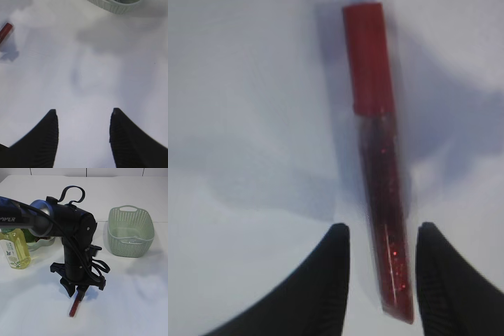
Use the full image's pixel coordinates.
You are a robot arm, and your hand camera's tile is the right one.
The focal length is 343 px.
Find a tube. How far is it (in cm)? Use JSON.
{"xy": [375, 160], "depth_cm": 12.4}
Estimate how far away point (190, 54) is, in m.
0.113
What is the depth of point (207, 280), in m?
0.154
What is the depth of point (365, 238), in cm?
14.6
